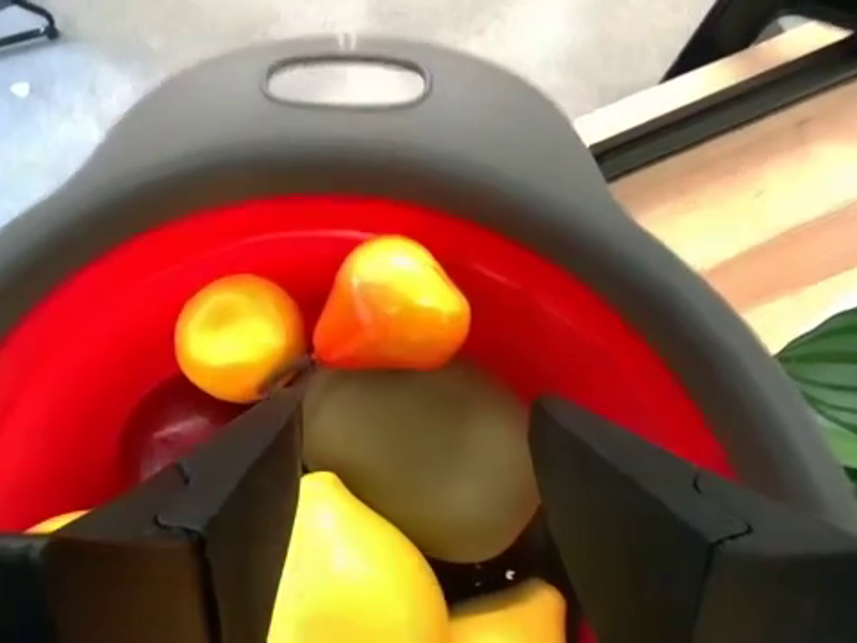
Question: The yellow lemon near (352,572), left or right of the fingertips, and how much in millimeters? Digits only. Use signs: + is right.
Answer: -13

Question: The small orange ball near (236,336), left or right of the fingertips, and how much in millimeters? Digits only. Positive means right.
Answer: -40

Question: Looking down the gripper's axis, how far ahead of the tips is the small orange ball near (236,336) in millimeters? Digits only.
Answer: 28

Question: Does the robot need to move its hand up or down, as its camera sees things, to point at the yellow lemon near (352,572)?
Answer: down

